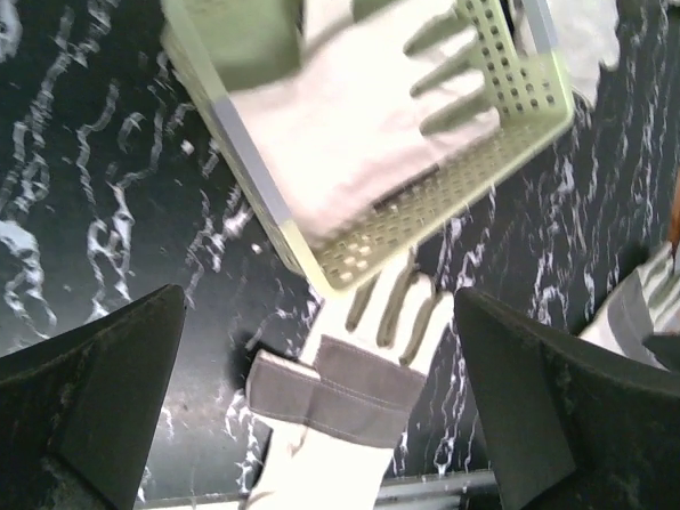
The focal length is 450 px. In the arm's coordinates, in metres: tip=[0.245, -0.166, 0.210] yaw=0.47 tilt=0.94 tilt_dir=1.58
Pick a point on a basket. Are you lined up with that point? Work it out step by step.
Basket: pixel (229, 35)
Going straight down, the gripper lands at: (179, 252)
Gap right in the image ~ 0.037 m
Gap up in the image ~ 0.157 m
Image right, in the arm's axes = (cos(yaw), sin(yaw)) = (cos(0.47), sin(0.47)) = (0.892, 0.453)
Image up, in the arm's axes = (-sin(yaw), cos(yaw)) = (-0.453, 0.892)
Move = gap right * image right + gap up * image up = 0.037 * (0.892, 0.453) + 0.157 * (-0.453, 0.892) = (-0.038, 0.157) m
Goal = tip + move = (0.245, -0.166) + (-0.038, 0.157) = (0.207, -0.009) m
Length of the move = sqrt((-0.038)**2 + 0.157**2) = 0.162 m
Lined up (within 0.02 m)? 0.162 >= 0.02, so no
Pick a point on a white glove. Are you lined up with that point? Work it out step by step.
White glove: pixel (336, 406)
Going straight down, the gripper lands at: (179, 252)
Gap right in the image ~ 0.122 m
Gap up in the image ~ -0.134 m
Image right, in the arm's axes = (cos(yaw), sin(yaw)) = (cos(0.47), sin(0.47)) = (0.892, 0.453)
Image up, in the arm's axes = (-sin(yaw), cos(yaw)) = (-0.453, 0.892)
Move = gap right * image right + gap up * image up = 0.122 * (0.892, 0.453) + (-0.134) * (-0.453, 0.892) = (0.170, -0.064) m
Goal = tip + move = (0.245, -0.166) + (0.170, -0.064) = (0.415, -0.230) m
Length of the move = sqrt(0.170**2 + (-0.064)**2) = 0.182 m
Lined up (within 0.02 m)? 0.182 >= 0.02, so no
